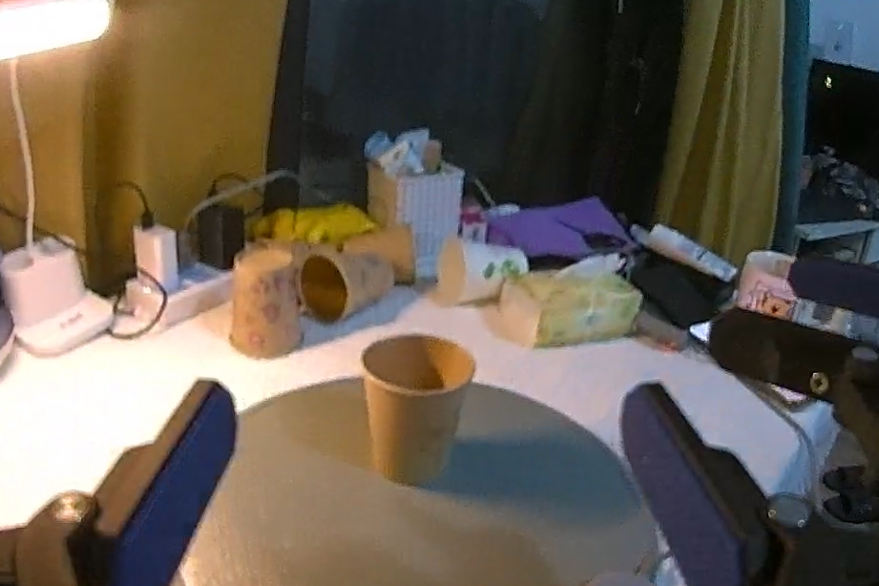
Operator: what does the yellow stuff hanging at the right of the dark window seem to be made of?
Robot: fabric
Operator: I'm curious how wide the brown paper cup at <415, 408> is. (Unit: cm) A rough figure will do.
Robot: 6 centimetres
Operator: How much length does the brown paper cup at <415, 408> have? (Unit: cm) A rough figure will do.
Robot: 10 centimetres
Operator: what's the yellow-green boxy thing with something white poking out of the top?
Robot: it looks like a pack of tissues.
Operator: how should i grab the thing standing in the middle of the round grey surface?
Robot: gently by the sides, so it doesn't crush
